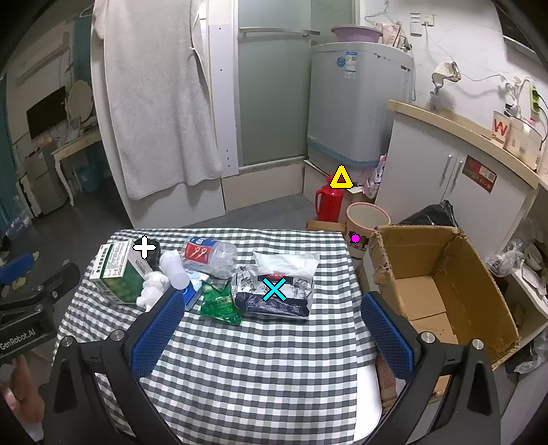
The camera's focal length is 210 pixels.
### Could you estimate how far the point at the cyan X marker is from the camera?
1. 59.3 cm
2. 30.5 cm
2.

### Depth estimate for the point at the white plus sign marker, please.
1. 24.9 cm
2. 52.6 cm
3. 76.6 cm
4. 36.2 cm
4.

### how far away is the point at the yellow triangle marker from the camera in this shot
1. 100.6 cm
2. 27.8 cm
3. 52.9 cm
1.

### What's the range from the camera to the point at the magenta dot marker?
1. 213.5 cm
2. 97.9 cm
2.

